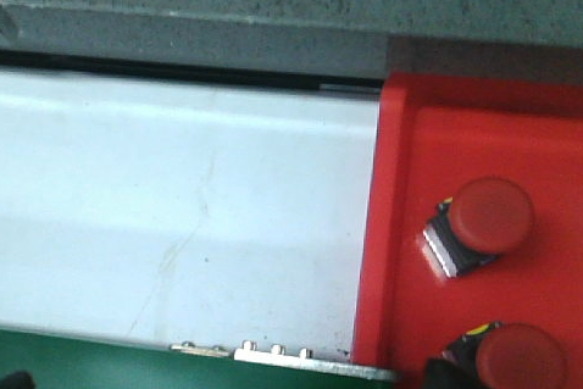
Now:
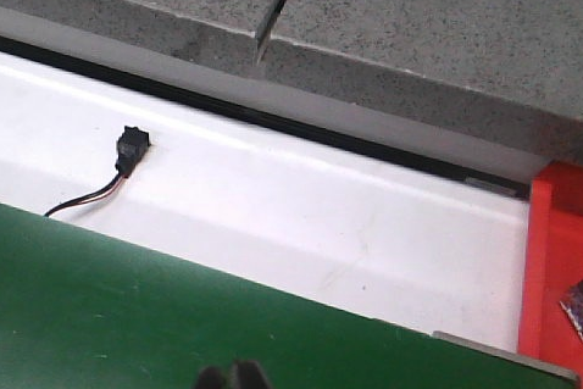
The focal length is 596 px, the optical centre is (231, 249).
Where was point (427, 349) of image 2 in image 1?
[230, 379]
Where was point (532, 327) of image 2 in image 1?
[372, 292]
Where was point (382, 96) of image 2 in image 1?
[165, 39]
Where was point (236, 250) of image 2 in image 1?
[67, 249]
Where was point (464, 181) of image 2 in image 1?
[318, 89]
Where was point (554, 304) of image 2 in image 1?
[417, 233]
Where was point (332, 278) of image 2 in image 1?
[172, 259]
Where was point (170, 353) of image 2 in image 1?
out of view
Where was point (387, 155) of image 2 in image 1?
[222, 75]
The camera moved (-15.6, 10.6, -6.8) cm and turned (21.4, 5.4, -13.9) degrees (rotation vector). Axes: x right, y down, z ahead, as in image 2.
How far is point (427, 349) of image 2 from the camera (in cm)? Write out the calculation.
In image 1: (230, 379)
Lens distortion: small
Without the rotation = (230, 379) rotated by (-21.4, -5.4, 13.9) degrees = (101, 634)
Disparity in x = 101 - 427 = -326 px
Pixels from centre = 101 - 231 = -130 px
Depth = (focal length * move right - pixels from centre * move ahead) / disparity = (596 * (-15.6) - (-130) * (-6.8)) / (-326) = (-9297.6 - 884) / (-326) = -10181.6 / (-326) = 31.2 cm
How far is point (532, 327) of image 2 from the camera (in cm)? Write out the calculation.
In image 1: (372, 292)
Lens distortion: small
Without the rotation = (372, 292) rotated by (-21.4, -5.4, 13.9) degrees = (282, 559)
Disparity in x = 282 - 532 = -250 px
Pixels from centre = 282 - 231 = 51 px
Depth = (focal length * move right - pixels from centre * move ahead) / disparity = (596 * (-15.6) - 51 * (-6.8)) / (-250) = (-9297.6 - (-346.8)) / (-250) = -8950.8 / (-250) = 35.8 cm
